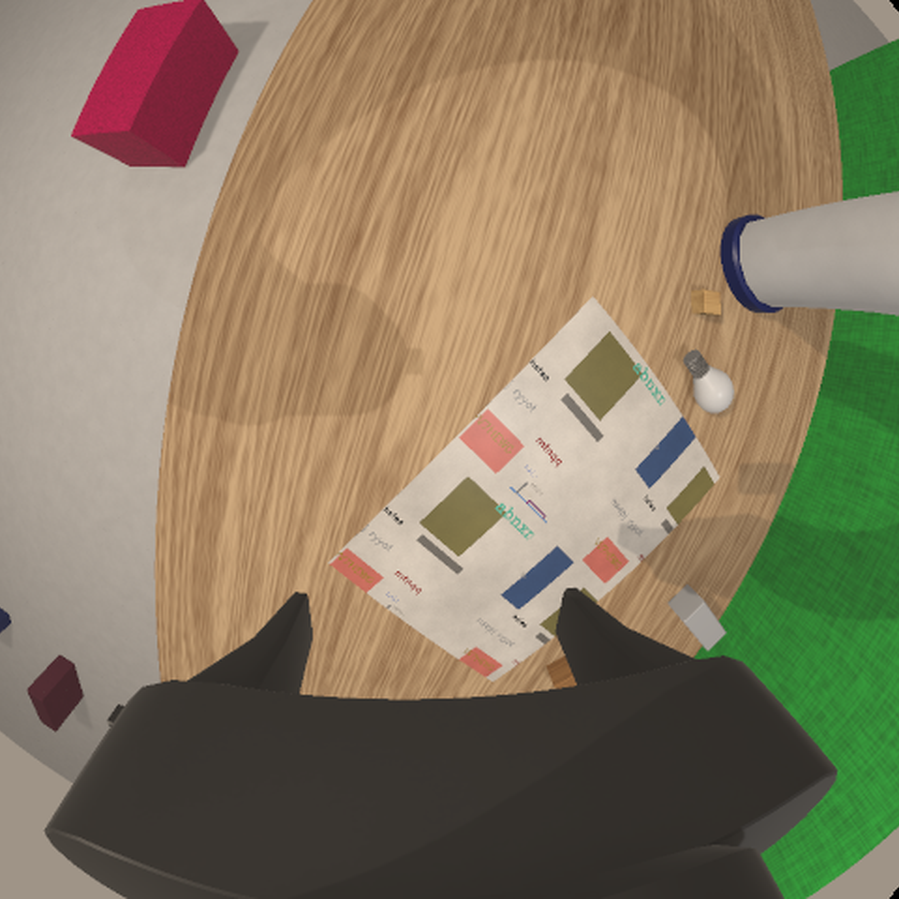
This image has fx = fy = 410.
Question: What vertical correction in the tool frame aligns the tool tip with the block at (697, 617)?
Answer: down by 0.16 m

Question: Are my finger tips less than 0.1 m off from the sheet of paper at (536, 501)?
Answer: no

Question: Which way and how far, horizontally and vertically, to line the fingers up with the bulb?
Answer: right by 0.23 m, then up by 0.06 m

Question: Does the TCP fall short of the block at (705, 302) after 0.08 m along its heading?
Answer: yes

